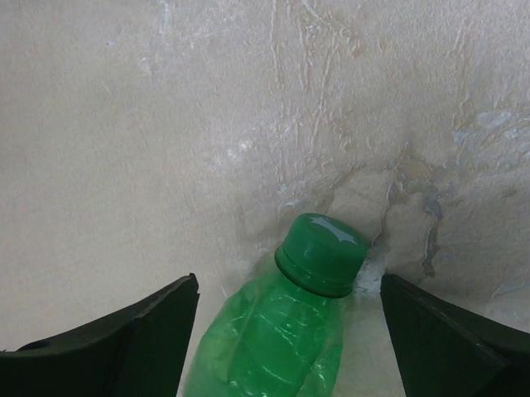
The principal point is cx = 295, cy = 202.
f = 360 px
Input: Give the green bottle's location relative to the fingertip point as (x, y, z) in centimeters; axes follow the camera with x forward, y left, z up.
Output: (-1.5, 0.7, -1.7)
